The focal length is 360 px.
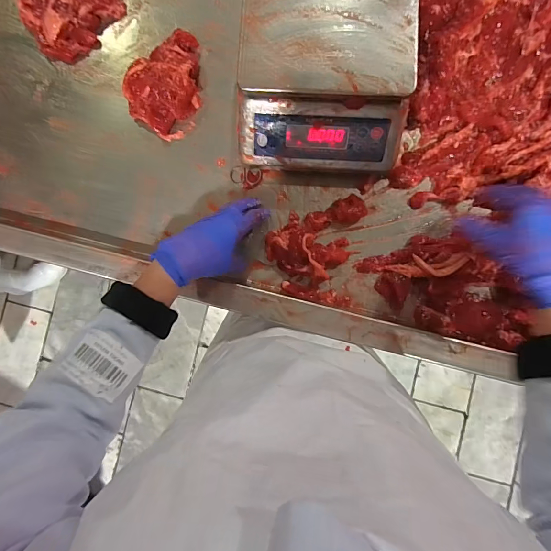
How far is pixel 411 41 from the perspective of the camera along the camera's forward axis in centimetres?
42.7

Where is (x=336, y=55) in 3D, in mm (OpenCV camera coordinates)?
(77, -277, 427)

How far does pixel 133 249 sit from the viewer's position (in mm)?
553

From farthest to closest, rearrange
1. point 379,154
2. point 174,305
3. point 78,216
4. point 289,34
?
point 174,305 → point 78,216 → point 379,154 → point 289,34

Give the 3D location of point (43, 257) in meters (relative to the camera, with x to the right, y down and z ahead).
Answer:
(-0.346, -0.029, 0.516)

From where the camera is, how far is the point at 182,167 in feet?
1.811

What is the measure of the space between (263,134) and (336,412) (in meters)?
0.366

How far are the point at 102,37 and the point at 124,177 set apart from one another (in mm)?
241

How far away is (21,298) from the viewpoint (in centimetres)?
140.2

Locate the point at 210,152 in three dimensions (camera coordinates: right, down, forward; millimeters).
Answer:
(-104, -198, 550)

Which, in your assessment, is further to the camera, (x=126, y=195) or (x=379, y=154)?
(x=126, y=195)

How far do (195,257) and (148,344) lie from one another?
0.348ft

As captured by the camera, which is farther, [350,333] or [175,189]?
[175,189]

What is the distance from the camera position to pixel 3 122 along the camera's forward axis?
54.4 centimetres

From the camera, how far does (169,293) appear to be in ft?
1.305

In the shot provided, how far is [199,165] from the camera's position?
552 mm

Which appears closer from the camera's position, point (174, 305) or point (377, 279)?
point (377, 279)

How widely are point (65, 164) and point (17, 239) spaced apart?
141 mm

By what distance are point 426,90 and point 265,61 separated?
0.244m

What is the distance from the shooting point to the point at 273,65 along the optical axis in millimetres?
430

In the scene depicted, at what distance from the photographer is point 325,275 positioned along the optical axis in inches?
20.71

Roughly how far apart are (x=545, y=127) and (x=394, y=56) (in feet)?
0.803

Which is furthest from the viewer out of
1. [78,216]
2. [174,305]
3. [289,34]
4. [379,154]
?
[174,305]
